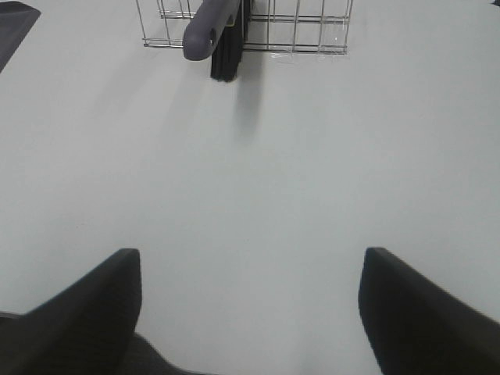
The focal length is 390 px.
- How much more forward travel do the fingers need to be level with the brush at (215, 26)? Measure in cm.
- Around 30 centimeters.
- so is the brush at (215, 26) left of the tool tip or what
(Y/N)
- Y.
